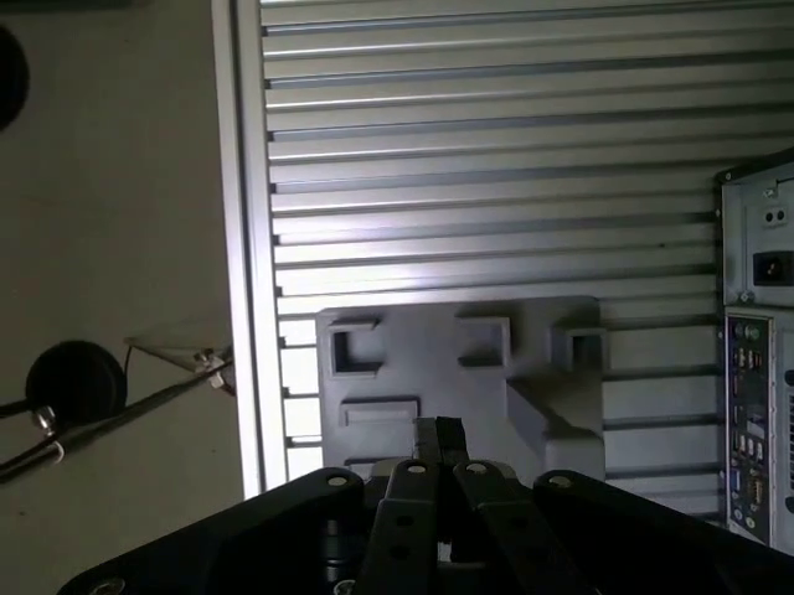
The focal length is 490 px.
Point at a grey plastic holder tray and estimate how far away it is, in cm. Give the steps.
Location: (469, 371)
Edge pixels: (321, 400), (600, 386)
Size in the image = √((600 − 321)² + (400 − 386)²) = 279 px
Actual size ≈ 21.5 cm
Depth = focal length × actual size ÷ size in the image = 490 × 21.5 ÷ 279 = 37.8 cm
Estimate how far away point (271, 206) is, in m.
0.38
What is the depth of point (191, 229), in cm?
116.2
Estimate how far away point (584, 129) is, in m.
0.37
